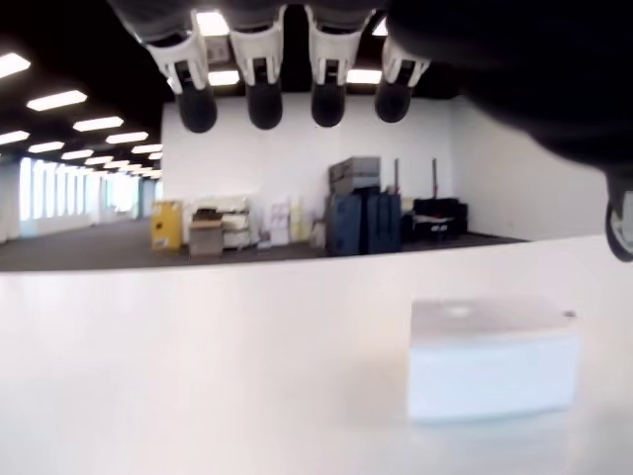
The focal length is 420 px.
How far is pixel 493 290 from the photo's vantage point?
307 mm

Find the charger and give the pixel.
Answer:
[493, 357]

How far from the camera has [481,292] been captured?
0.305 m

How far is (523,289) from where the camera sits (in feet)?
0.990
